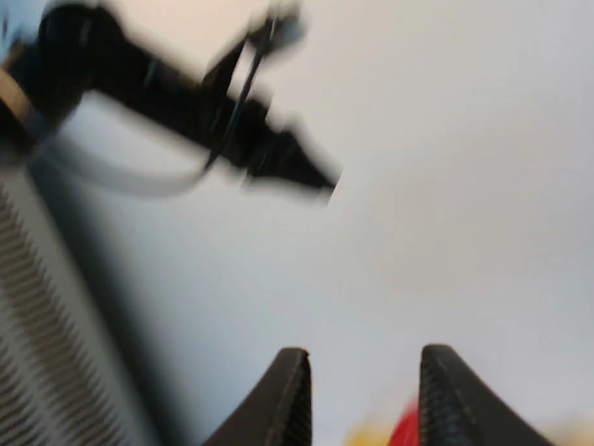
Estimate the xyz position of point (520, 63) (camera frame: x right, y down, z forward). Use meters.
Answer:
(0.220, -0.157, 0.567)

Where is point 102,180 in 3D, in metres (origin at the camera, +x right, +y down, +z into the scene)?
(-0.364, -0.079, 1.142)

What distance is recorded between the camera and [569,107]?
1.811 ft

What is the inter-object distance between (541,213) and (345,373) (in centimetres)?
42.4

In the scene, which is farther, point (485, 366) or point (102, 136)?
point (102, 136)

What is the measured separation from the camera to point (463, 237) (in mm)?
678

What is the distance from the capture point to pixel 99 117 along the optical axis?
106.9cm

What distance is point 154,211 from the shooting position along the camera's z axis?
3.475 feet

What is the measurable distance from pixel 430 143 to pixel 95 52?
0.369 m

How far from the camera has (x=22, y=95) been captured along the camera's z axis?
17.11 inches

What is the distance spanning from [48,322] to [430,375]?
3.505 feet

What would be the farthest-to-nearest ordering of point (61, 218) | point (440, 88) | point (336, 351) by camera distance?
point (61, 218), point (336, 351), point (440, 88)

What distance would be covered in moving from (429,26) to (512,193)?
0.198 metres

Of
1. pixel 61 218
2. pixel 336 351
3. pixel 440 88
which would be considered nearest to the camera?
pixel 440 88

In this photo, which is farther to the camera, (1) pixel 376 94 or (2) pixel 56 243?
(2) pixel 56 243

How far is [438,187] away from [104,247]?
2.544 ft

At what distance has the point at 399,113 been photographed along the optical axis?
673 mm

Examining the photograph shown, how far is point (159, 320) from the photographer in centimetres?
118.6

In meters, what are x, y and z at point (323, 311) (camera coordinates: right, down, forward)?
(0.039, 0.134, 0.880)

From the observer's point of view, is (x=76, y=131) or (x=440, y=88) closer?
(x=440, y=88)

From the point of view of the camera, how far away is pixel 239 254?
0.955 metres

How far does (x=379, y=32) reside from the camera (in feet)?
2.134

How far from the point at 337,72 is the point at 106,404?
74.8cm
